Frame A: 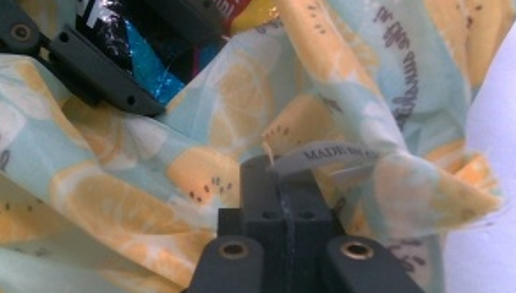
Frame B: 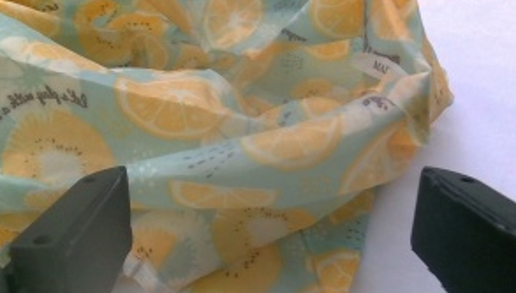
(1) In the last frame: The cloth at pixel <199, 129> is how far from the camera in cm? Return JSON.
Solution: {"answer_cm": 16.1}
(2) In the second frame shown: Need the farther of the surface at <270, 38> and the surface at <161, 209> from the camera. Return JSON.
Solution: {"answer": "surface at <270, 38>"}
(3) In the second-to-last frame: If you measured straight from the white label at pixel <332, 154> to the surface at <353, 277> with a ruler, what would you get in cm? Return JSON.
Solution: {"answer_cm": 3.4}
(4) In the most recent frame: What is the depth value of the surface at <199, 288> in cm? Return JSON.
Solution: {"answer_cm": 16.9}
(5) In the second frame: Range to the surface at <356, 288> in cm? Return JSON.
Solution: {"answer_cm": 18.1}
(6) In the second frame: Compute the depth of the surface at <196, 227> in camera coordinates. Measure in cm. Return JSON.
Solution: {"answer_cm": 15.6}
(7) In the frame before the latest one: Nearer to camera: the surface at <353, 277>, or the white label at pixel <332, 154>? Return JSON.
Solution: {"answer": "surface at <353, 277>"}
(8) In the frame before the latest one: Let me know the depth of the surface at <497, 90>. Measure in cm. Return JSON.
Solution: {"answer_cm": 17.2}
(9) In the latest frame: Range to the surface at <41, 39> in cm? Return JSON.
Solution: {"answer_cm": 17.0}
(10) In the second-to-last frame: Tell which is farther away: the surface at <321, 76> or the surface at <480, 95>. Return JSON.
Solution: {"answer": "surface at <480, 95>"}
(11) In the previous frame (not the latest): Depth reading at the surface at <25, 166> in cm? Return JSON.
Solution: {"answer_cm": 11.6}
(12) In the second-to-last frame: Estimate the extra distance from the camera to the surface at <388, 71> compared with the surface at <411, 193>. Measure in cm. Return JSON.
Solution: {"answer_cm": 2.6}
